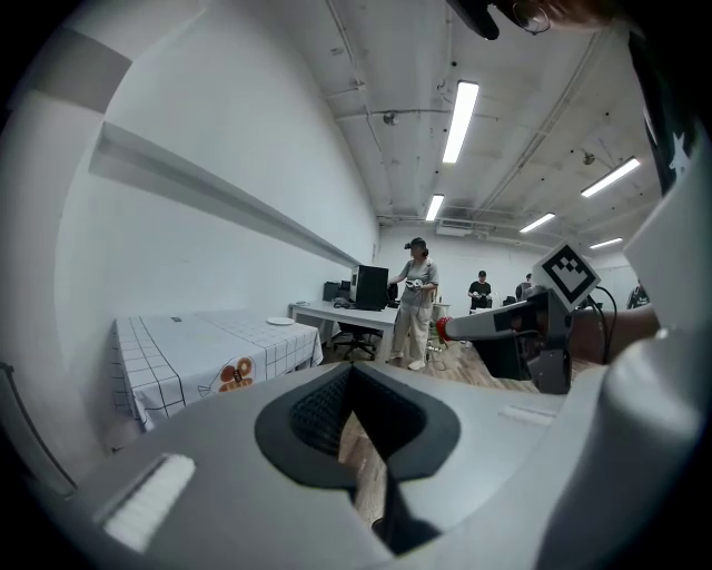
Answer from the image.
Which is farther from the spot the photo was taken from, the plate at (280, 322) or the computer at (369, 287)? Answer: the computer
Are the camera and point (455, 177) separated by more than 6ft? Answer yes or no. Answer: yes
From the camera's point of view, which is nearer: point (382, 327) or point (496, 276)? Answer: point (382, 327)
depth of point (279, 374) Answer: 2.0ft
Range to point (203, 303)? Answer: 2.5ft
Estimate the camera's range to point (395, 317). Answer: 5.2ft
